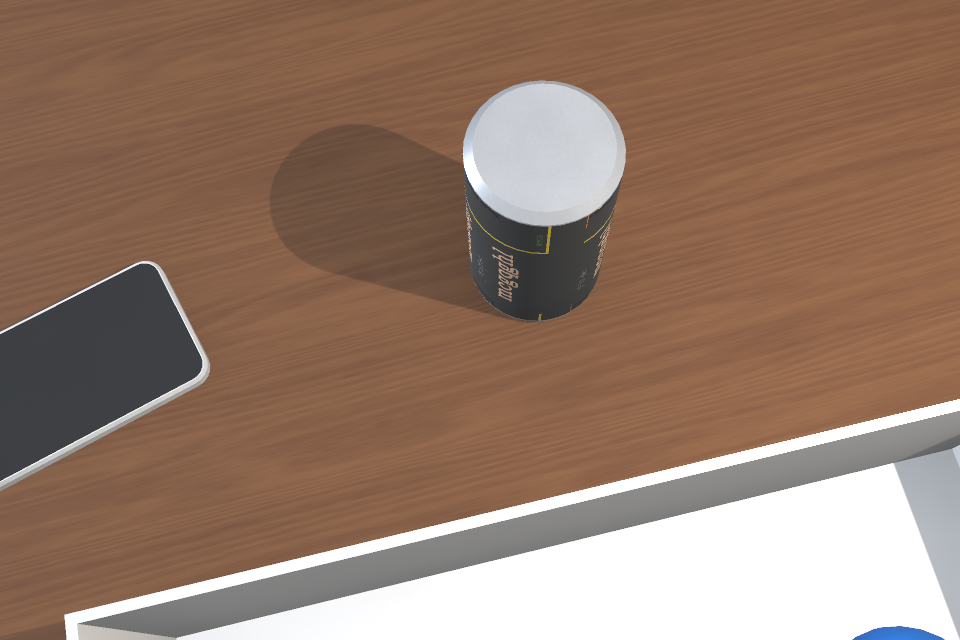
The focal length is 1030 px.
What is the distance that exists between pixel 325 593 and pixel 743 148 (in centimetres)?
31.2

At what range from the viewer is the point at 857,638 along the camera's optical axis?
16.91 inches

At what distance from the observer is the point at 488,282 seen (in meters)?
0.492

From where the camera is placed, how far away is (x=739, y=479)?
414 millimetres

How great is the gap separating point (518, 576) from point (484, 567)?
16 millimetres

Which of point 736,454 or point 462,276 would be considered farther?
point 462,276

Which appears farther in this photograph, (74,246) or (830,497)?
(74,246)

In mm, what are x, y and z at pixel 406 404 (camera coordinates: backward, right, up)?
(-506, -36, -41)

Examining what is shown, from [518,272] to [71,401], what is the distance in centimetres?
22.7

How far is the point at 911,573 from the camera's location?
1.551ft

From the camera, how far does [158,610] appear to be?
1.230 ft

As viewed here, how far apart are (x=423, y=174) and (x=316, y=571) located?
24.2 centimetres

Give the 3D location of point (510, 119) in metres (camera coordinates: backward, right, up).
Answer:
(-0.419, 0.012, 0.081)

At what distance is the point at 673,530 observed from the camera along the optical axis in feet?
1.578

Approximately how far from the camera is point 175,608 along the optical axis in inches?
14.98

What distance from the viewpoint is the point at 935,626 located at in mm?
465

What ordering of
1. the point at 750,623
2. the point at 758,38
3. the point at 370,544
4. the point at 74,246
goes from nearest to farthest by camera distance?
1. the point at 370,544
2. the point at 750,623
3. the point at 74,246
4. the point at 758,38
